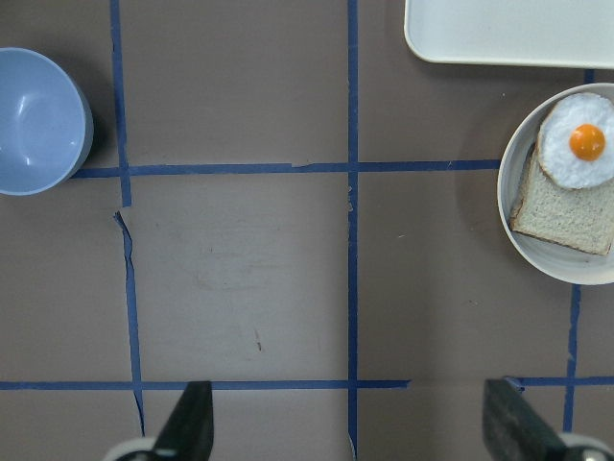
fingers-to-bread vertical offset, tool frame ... up 39 mm
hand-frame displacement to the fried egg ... right 242 mm, up 121 mm, forward 283 mm
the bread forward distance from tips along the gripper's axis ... 294 mm
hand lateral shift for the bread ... right 251 mm
